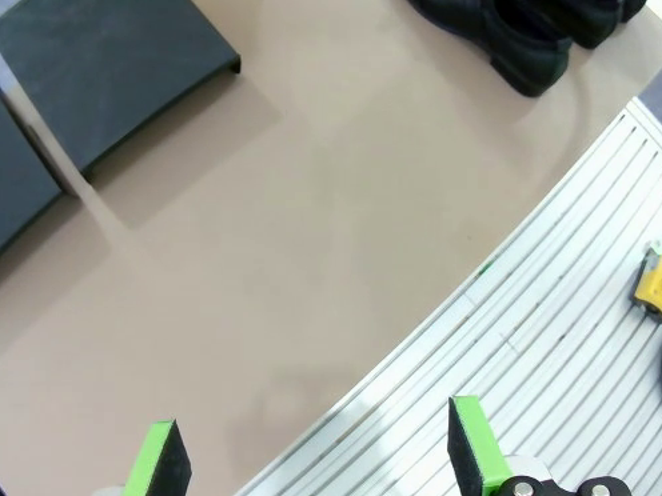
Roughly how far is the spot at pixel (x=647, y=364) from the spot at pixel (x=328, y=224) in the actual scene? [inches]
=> 21.6
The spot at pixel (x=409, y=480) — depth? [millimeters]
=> 578
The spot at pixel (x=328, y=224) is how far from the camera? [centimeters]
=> 51.5
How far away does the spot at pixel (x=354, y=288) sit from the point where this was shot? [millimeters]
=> 499
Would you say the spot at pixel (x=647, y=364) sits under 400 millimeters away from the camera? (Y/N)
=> N
